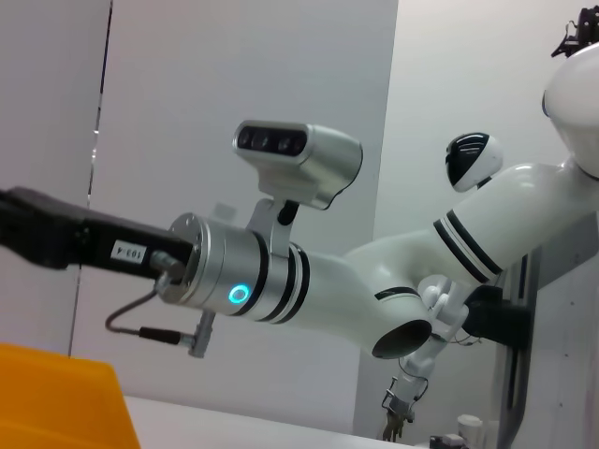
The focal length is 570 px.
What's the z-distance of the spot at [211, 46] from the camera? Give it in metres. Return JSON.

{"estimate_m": 0.80}

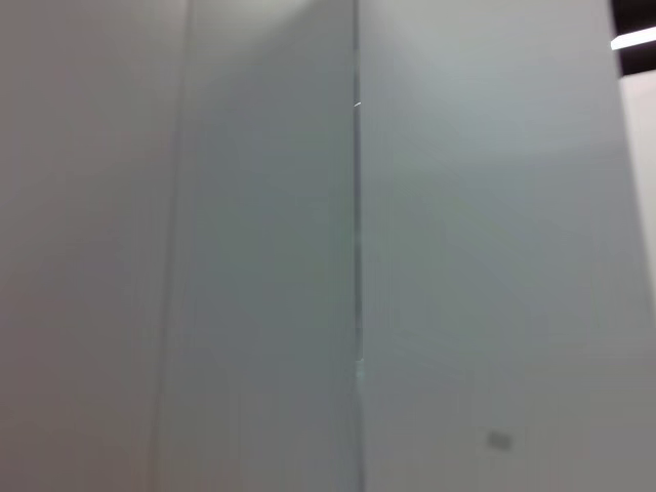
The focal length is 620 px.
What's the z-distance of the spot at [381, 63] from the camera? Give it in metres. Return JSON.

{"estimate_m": 1.09}

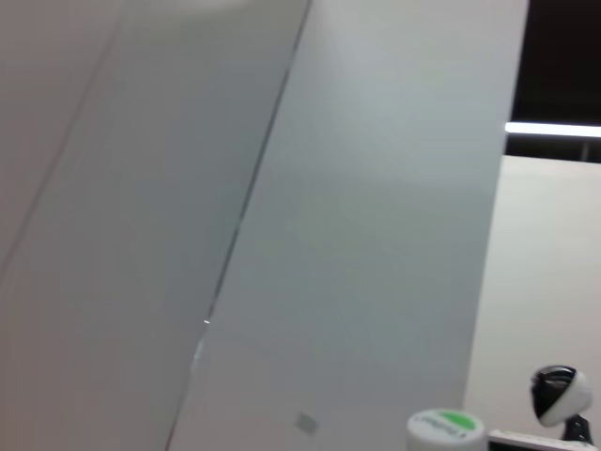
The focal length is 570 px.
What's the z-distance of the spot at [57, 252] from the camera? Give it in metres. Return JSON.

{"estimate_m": 0.61}

